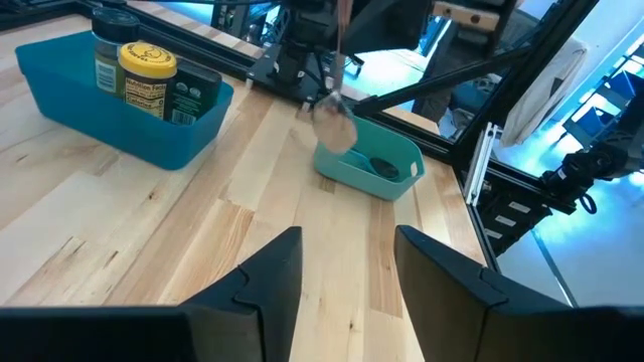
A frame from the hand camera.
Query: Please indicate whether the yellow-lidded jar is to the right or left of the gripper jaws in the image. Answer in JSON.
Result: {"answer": "left"}
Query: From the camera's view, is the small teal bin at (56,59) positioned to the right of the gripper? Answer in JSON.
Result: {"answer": false}
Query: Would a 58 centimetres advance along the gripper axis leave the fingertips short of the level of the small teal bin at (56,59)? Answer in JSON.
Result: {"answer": false}
